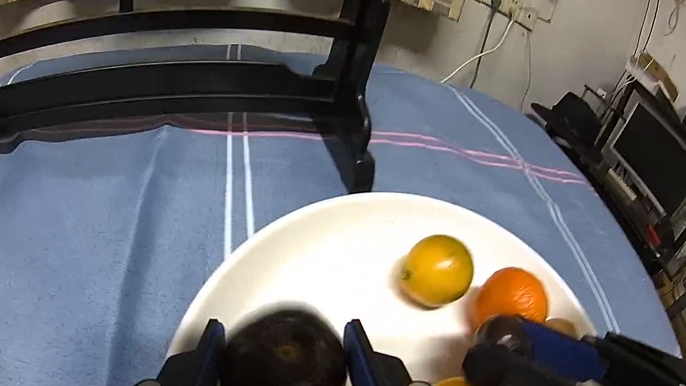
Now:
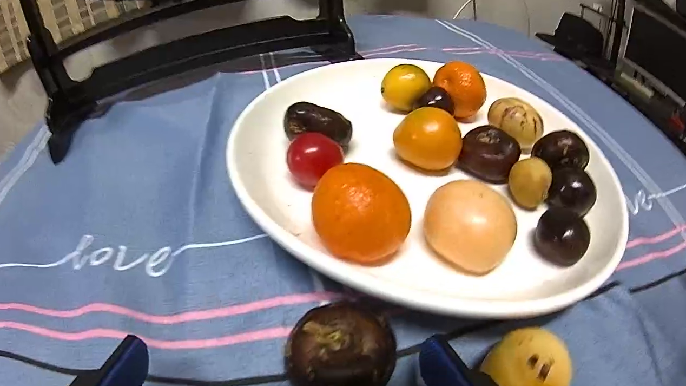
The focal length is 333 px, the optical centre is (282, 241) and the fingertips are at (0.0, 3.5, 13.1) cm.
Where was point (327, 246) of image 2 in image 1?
out of view
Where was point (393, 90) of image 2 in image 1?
[422, 279]
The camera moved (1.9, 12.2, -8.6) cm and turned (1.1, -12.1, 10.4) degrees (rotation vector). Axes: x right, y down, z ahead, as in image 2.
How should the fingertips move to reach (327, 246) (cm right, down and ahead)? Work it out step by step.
Match in image 1: out of view, so can't triangulate
Depth ≈ 14.0 cm
Right of the camera = (x - centre x) · depth / focal length = (327 - 282) · 14.0 / 333 = 1.9 cm
Down from the camera = (y - centre y) · depth / focal length = (246 - 241) · 14.0 / 333 = 0.2 cm
Offset = (right, down, depth) - fingertips = (1.9, 0.2, 14.0) - (0.0, 3.5, 13.1) = (1.9, -3.3, 0.9) cm
Between the fingers? no
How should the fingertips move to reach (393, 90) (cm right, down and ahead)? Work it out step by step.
Match in image 1: (422, 279)
Lens distortion: too large to triangulate
Depth ≈ 22.4 cm
Right of the camera ≈ 8.4 cm
Down from the camera ≈ -11.5 cm
Offset = (right, down, depth) - fingertips = (8.4, -11.5, 22.4) - (0.0, 3.5, 13.1) = (8.4, -15.0, 9.3) cm
Between the fingers? no
